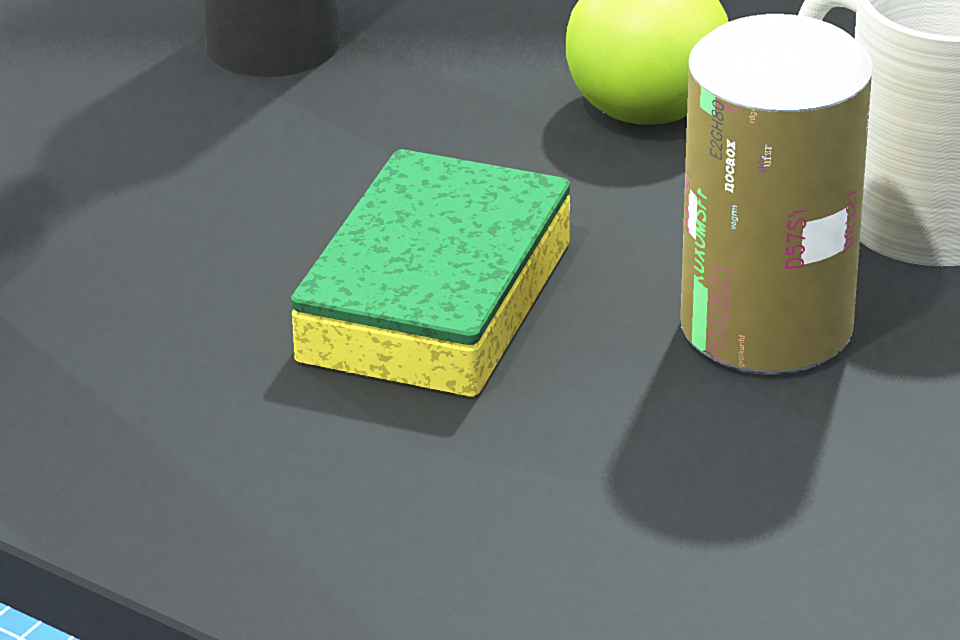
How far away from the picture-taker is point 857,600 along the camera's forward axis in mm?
1024

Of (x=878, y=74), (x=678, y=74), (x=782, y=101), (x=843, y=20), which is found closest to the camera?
(x=782, y=101)

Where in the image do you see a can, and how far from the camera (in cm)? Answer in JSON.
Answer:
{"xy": [774, 192], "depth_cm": 108.2}

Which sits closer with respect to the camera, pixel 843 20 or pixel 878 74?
pixel 878 74

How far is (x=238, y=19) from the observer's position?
1307 mm

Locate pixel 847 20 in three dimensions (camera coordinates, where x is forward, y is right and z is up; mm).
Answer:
(1357, 166, 135)

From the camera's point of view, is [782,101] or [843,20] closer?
[782,101]

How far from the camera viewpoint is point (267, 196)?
48.81 inches

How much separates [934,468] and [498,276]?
179 mm

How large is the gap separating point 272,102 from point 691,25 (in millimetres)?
188

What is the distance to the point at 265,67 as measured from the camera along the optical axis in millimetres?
1318

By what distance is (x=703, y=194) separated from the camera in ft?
3.609

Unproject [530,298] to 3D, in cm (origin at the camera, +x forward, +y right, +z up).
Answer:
(116.5, 2.0, 0.8)

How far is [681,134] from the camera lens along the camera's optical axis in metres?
1.277

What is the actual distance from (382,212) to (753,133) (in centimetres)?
17.1

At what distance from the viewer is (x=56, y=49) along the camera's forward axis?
1.343 m

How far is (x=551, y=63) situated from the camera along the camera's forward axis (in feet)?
4.356

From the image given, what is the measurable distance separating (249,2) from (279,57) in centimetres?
3.0
